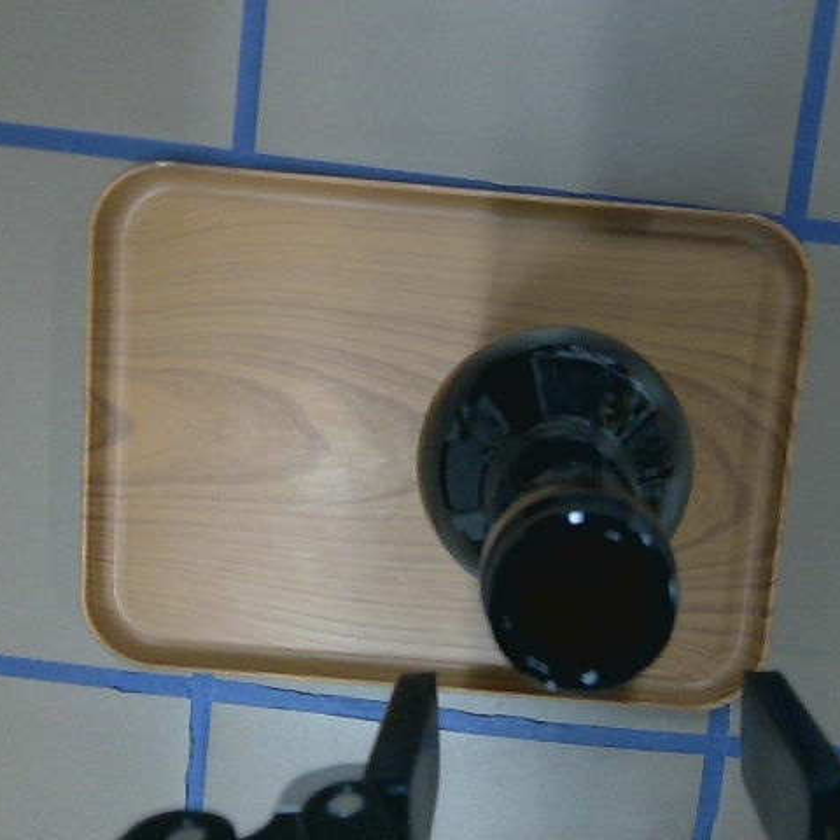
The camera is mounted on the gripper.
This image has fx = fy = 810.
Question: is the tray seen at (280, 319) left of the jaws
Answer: yes

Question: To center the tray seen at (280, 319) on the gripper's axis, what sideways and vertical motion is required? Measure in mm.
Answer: left by 120 millimeters; up by 82 millimeters

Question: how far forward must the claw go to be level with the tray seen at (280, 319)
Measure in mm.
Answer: 205 millimeters

